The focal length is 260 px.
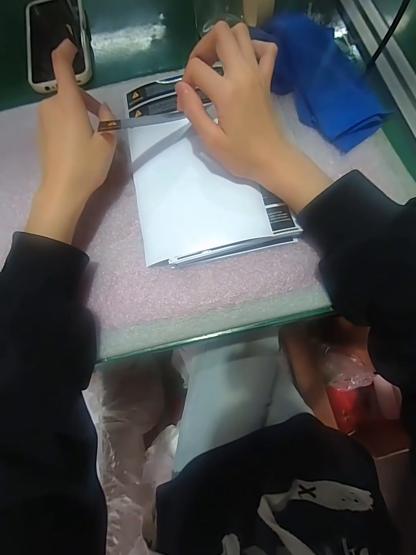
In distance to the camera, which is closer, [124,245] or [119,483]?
[124,245]

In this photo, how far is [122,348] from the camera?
0.25m

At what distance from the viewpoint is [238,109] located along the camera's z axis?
20.8cm

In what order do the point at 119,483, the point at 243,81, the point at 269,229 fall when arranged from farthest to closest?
the point at 119,483
the point at 269,229
the point at 243,81

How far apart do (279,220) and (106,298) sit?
18.5cm

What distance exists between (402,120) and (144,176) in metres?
0.31

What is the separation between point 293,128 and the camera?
0.30 meters

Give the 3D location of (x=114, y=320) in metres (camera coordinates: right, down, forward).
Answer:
(-0.090, 0.041, 0.248)

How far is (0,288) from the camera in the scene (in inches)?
7.80

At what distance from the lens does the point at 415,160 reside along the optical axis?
0.964 feet

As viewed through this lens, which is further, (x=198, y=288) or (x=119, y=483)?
(x=119, y=483)

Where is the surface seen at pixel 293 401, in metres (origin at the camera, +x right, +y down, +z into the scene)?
(0.141, 0.206, 0.429)

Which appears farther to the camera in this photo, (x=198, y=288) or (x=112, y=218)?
(x=112, y=218)

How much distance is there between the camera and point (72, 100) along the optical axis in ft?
0.74

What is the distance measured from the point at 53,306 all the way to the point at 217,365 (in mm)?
239

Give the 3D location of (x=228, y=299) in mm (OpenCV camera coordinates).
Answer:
(20, 21, 247)

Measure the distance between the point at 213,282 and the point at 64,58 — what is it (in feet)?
0.77

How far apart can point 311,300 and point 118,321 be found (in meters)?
0.19

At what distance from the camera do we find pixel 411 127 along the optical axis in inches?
11.92

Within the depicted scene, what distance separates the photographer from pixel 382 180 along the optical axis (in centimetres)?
27.6

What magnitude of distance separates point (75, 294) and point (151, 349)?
8.8cm

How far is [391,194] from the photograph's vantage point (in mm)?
268

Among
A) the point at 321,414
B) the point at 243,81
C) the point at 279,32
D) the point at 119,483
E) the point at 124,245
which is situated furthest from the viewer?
the point at 321,414
